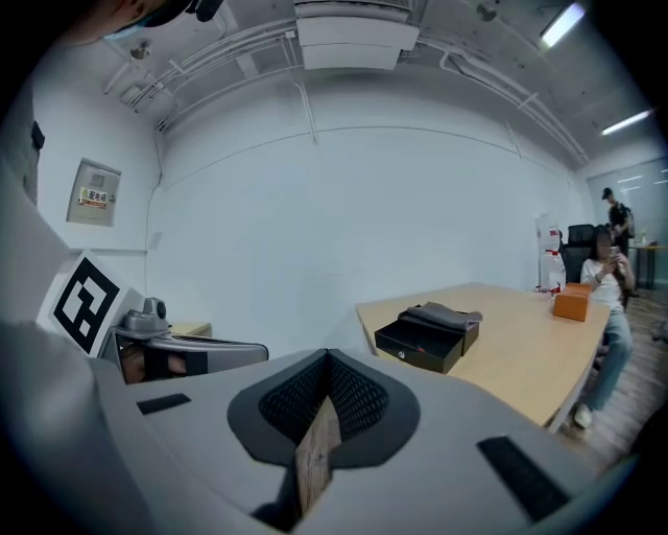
Who is nearer to the camera, the point at (458, 305) or the point at (422, 181)?
the point at (458, 305)
How far away does the point at (473, 263) sit from the point where this was shot?
1.04 m
Please give distance of the point at (392, 133) from the point at (473, 263).
1.26 m
